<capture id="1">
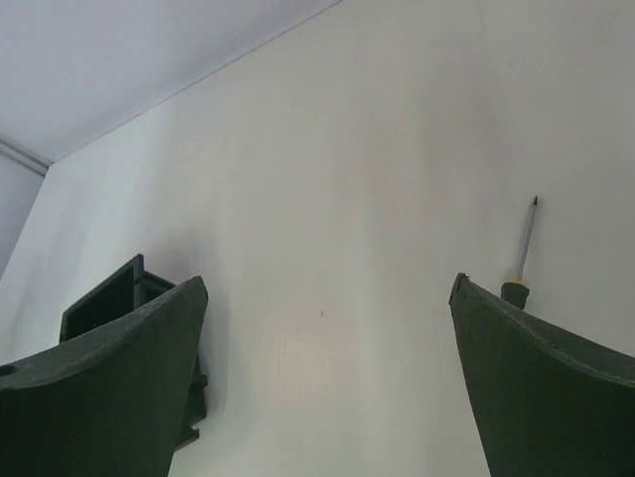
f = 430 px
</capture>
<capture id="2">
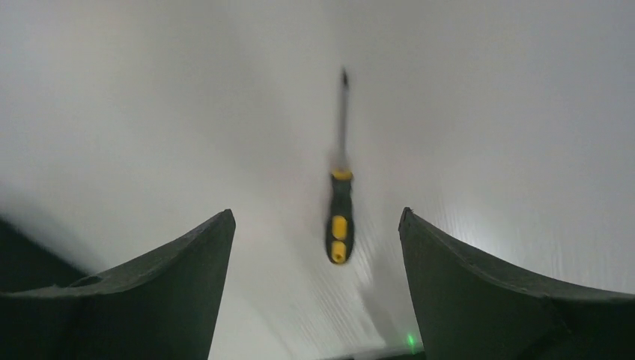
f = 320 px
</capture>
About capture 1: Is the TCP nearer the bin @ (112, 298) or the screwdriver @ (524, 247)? The screwdriver.
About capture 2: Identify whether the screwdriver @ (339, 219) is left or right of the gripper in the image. Right.
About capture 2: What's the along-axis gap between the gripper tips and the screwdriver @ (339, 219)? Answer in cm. Around 5.7 cm.
